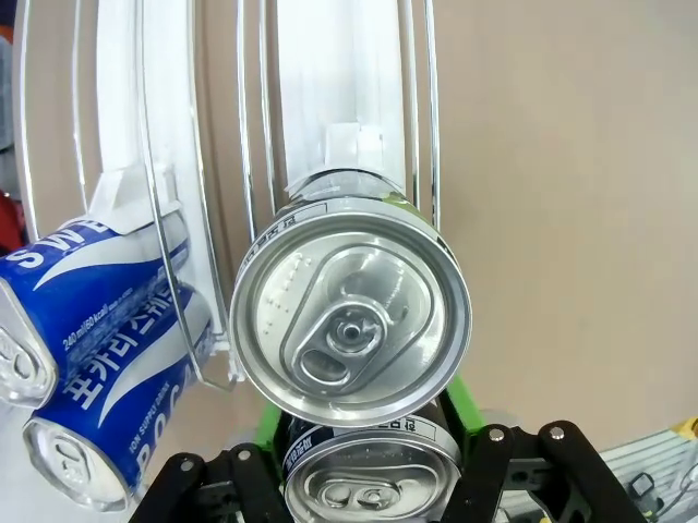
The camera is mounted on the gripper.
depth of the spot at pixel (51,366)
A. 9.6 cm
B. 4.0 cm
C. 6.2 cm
A.
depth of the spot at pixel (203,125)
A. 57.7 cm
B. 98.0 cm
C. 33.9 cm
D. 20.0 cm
D.
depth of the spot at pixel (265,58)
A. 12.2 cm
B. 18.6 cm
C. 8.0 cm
B.
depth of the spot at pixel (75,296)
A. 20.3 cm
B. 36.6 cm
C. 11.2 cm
C.
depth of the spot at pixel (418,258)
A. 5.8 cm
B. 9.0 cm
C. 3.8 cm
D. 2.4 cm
B.
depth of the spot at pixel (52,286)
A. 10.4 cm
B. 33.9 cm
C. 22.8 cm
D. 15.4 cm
A.
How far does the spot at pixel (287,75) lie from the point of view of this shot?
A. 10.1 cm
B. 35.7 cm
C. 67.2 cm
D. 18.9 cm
D.
